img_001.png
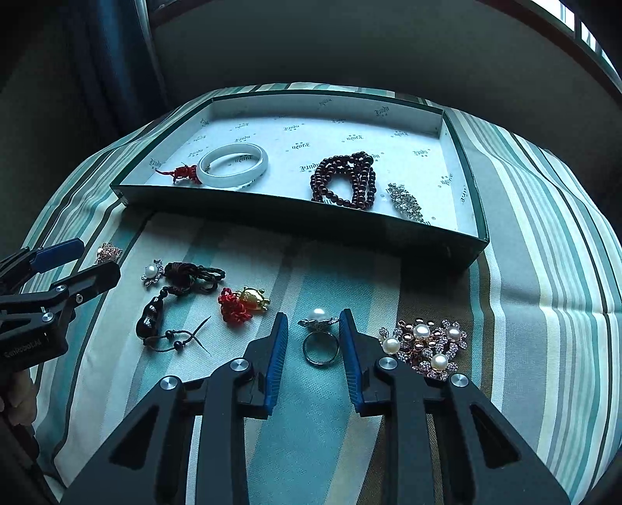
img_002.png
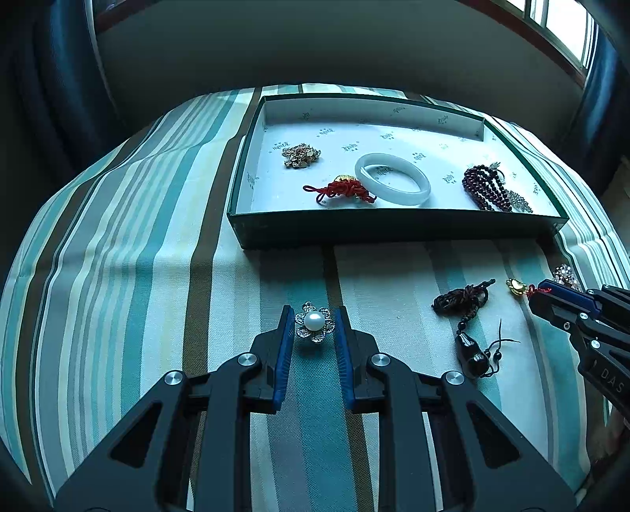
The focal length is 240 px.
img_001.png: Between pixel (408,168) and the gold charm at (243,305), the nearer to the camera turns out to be the gold charm at (243,305).
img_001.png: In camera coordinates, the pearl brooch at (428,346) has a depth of 11 cm.
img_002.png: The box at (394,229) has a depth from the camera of 15 cm.
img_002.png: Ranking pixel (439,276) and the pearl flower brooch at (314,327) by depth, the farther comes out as pixel (439,276).
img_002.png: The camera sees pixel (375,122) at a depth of 28 cm.
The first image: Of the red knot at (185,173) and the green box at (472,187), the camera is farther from the red knot.
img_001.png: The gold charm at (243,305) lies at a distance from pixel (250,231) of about 6 cm.
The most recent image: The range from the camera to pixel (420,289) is 15 cm.
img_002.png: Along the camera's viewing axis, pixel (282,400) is 7 cm out.
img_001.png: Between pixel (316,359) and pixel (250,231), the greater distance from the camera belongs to pixel (250,231).
